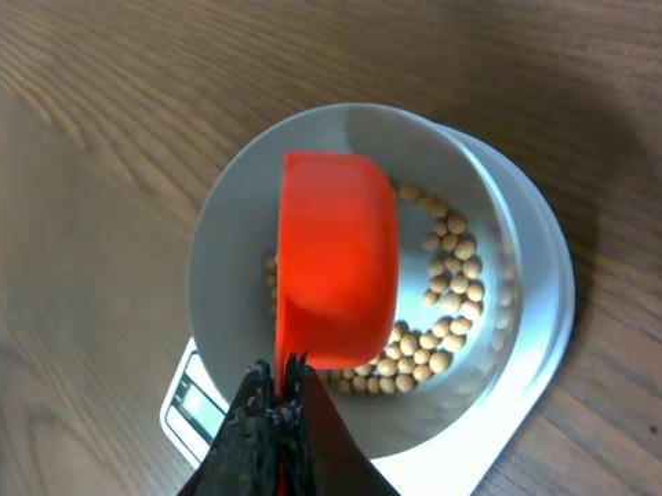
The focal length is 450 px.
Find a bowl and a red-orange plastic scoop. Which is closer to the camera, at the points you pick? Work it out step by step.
Bowl: pixel (392, 420), depth ≈ 15.3 cm
Red-orange plastic scoop: pixel (337, 225), depth ≈ 11.0 cm
Compare the depths: 11.0 < 15.3
Closer: red-orange plastic scoop
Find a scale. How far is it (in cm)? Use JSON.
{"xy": [444, 466], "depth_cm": 17.9}
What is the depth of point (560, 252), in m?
0.163
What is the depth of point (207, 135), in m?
0.298
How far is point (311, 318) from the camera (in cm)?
10.6
